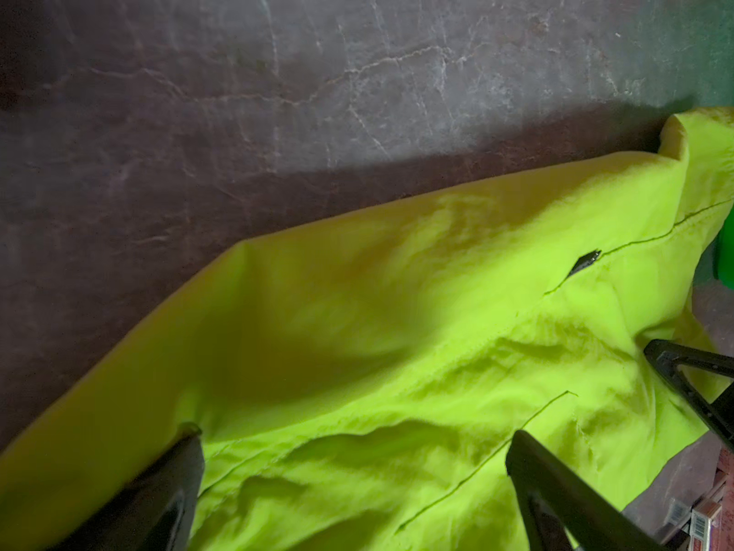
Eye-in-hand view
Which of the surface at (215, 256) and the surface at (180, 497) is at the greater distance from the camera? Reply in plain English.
Probably the surface at (215, 256).

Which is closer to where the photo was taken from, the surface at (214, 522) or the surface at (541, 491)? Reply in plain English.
That's the surface at (541, 491).

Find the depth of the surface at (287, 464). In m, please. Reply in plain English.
It's about 0.127 m away.

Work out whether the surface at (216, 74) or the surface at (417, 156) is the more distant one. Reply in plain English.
The surface at (417, 156) is farther.

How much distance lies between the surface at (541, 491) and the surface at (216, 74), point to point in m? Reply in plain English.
Roughly 0.148 m in a straight line.

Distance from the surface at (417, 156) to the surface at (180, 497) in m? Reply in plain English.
~0.144 m

